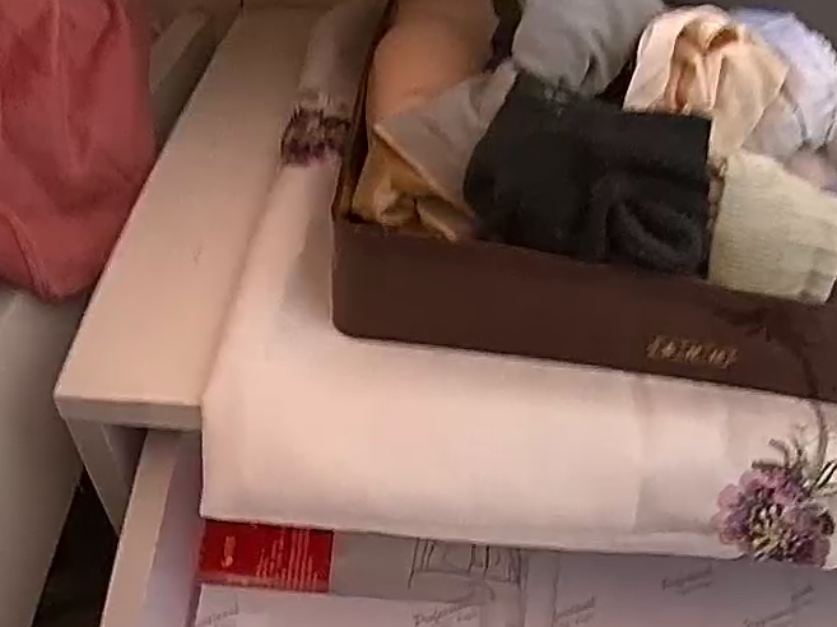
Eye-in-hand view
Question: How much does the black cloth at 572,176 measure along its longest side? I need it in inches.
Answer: 3.2 inches or so.

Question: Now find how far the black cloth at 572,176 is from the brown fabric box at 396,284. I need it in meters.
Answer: Just about 0.073 meters.

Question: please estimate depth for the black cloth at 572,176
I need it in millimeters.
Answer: Approximately 282 millimeters.

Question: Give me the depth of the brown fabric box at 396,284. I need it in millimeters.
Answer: The camera is 314 millimeters from the brown fabric box at 396,284.

